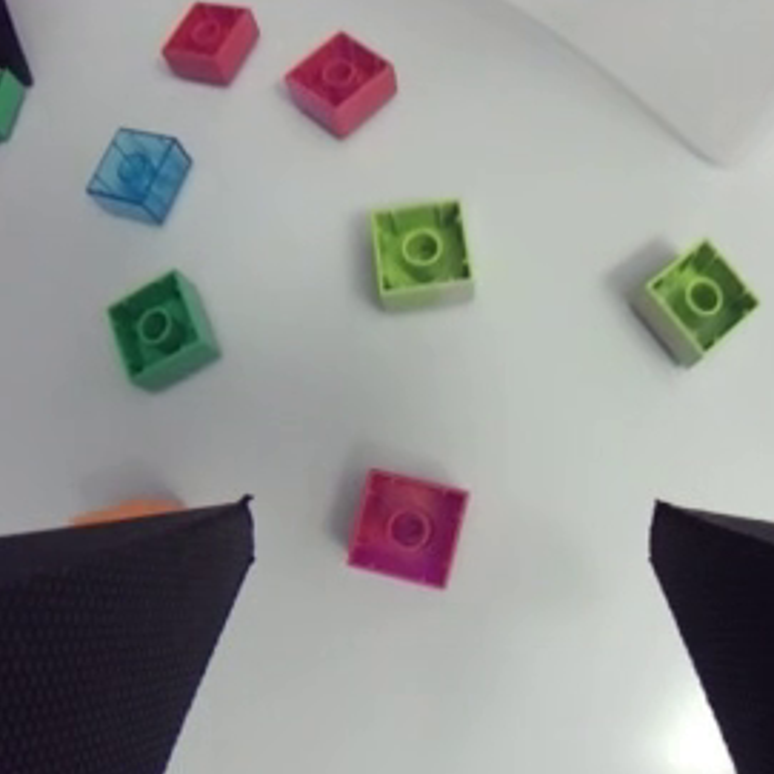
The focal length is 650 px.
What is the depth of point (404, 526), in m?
0.200
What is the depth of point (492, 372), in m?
0.227
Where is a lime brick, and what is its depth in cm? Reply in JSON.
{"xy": [421, 249], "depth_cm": 22.4}
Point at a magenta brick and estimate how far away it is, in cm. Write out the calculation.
Location: (406, 526)
Edges: (394, 576), (418, 479)
Apparent size = √((418 − 394)² + (576 − 479)²) = 100 px
True size ≈ 3.2 cm
Depth = focal length × true size ÷ apparent size = 650 × 3.2 ÷ 100 = 20.8 cm
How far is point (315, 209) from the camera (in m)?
0.245
